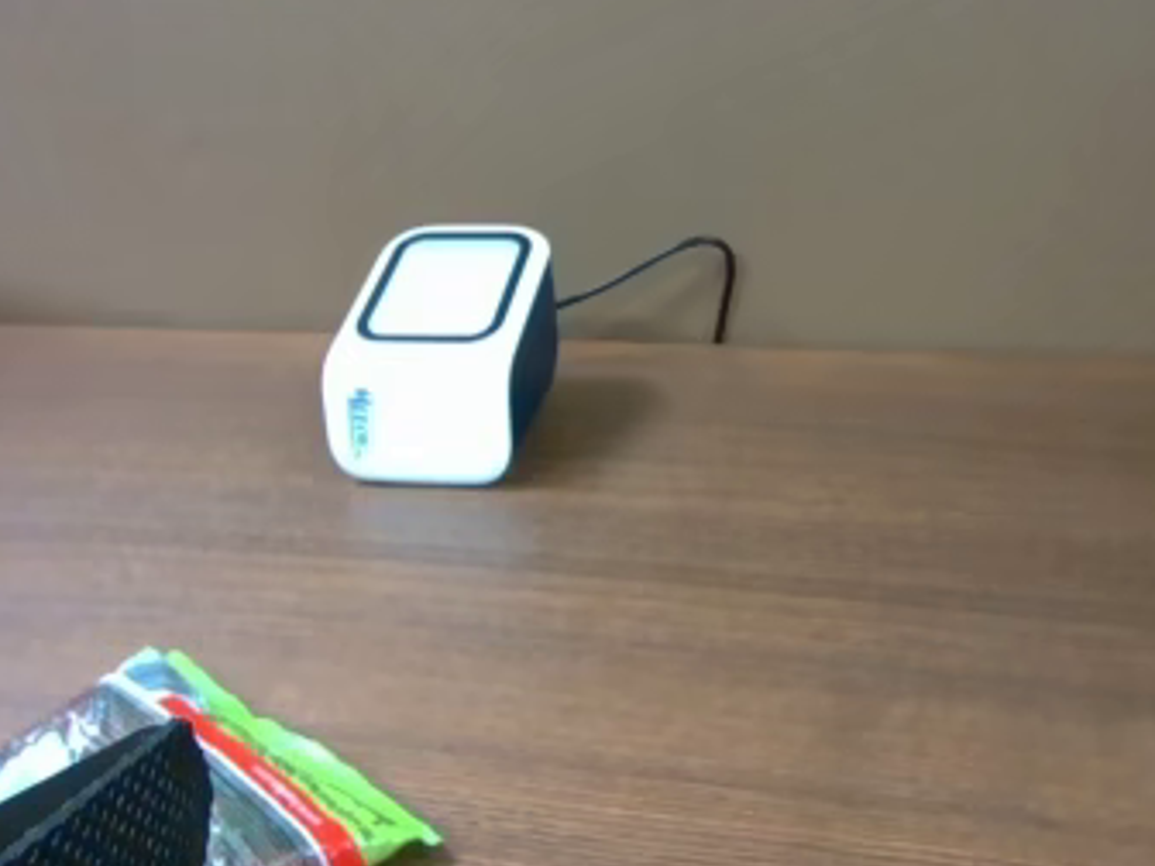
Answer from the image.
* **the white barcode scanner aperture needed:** 10.3 centimetres.
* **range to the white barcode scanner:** 50.1 centimetres.
